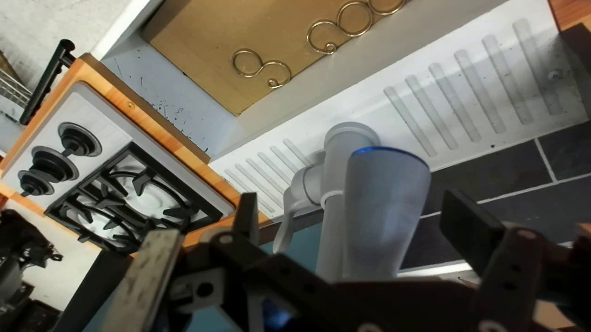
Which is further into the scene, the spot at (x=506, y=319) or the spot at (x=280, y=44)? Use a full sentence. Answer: For the spot at (x=506, y=319) versus the spot at (x=280, y=44), the deeper object is the spot at (x=280, y=44).
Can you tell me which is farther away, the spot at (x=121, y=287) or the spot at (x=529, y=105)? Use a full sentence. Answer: Of the pair the spot at (x=121, y=287) and the spot at (x=529, y=105), the one farther out is the spot at (x=529, y=105).
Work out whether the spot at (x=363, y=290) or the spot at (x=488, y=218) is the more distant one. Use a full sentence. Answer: Comparing the spot at (x=363, y=290) with the spot at (x=488, y=218), the object at greater depth is the spot at (x=488, y=218).
